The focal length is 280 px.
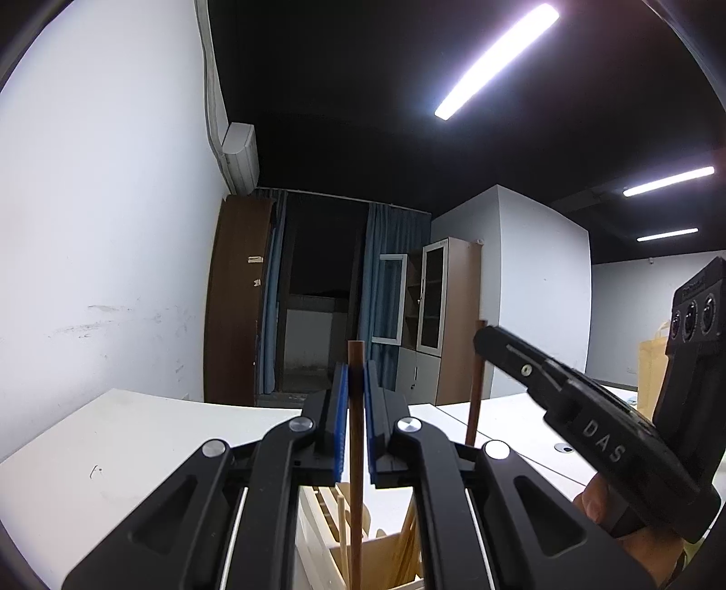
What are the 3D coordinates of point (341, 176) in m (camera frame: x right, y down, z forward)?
(-0.197, -1.447, 2.926)

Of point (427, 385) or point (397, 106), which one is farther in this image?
point (427, 385)

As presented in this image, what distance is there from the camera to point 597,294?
117.88 inches

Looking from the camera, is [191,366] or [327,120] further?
[327,120]

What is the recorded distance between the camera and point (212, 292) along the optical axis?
209.6 cm

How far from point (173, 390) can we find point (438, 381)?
2.081 metres

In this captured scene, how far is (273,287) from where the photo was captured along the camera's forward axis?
3112 mm

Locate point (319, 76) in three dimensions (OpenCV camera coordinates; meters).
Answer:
(-0.293, -1.667, 1.517)

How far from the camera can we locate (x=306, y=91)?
1.670m

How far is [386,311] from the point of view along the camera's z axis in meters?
3.359

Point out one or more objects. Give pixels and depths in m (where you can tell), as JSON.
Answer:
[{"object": "pale wooden utensil holder", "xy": [318, 522]}, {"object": "white table", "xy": [136, 436], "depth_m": 0.444}, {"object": "brown door", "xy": [236, 300], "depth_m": 2.142}, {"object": "upright dark brown chopstick", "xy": [356, 477]}]

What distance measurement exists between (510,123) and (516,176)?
0.813 metres

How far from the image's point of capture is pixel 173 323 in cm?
138.4

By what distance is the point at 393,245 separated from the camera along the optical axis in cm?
341.1

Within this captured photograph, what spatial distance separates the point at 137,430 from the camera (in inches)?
18.63

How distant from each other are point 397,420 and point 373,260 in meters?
3.318

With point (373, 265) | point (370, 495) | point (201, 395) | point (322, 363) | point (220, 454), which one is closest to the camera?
point (220, 454)

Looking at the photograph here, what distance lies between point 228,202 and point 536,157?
2.928 m
